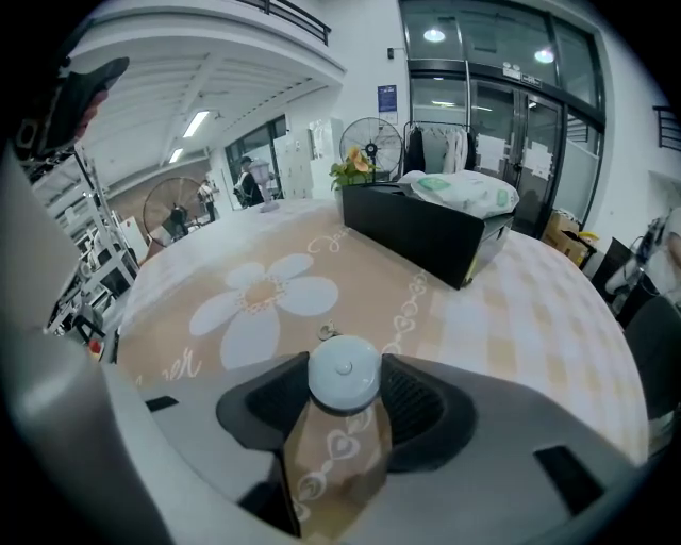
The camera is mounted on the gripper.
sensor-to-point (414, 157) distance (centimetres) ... 210
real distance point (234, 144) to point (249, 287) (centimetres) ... 643
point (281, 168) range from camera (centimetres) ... 289
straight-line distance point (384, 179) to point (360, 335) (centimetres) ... 297
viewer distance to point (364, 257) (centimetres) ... 24
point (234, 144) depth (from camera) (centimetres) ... 369
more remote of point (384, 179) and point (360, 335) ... point (384, 179)
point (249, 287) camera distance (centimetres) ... 20
